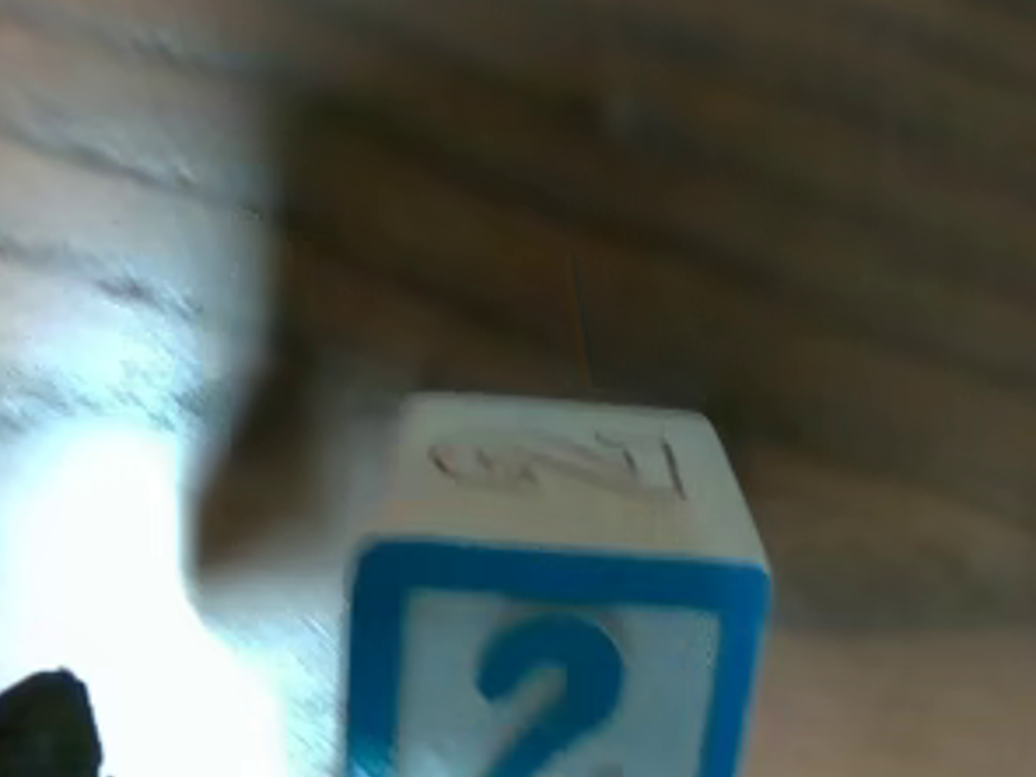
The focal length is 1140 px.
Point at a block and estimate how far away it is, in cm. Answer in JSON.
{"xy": [561, 568], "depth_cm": 8.1}
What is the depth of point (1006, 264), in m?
0.105
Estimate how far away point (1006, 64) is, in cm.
10.0
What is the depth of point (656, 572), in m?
0.081
